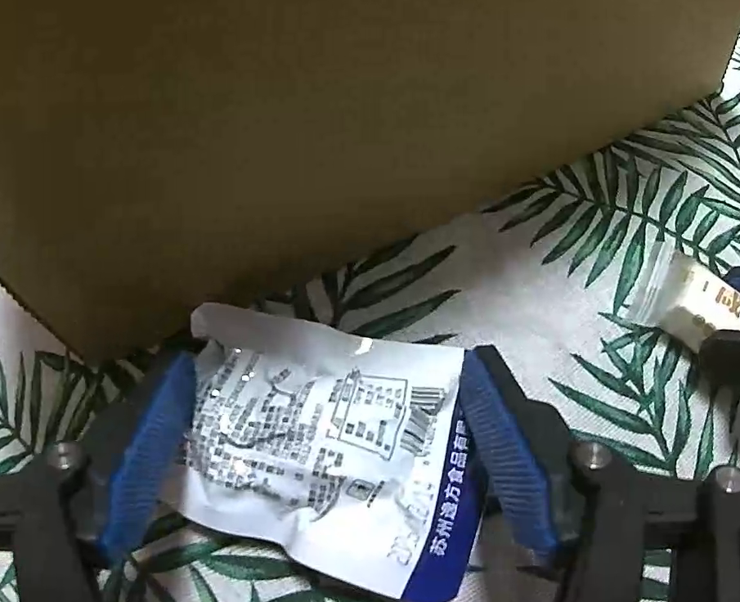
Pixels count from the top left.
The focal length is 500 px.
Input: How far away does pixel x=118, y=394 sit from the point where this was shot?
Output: 0.131 meters
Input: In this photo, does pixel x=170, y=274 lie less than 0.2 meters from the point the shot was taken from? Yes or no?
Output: yes
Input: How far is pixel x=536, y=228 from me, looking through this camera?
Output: 0.156 meters
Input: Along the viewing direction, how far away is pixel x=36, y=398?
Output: 0.130 meters
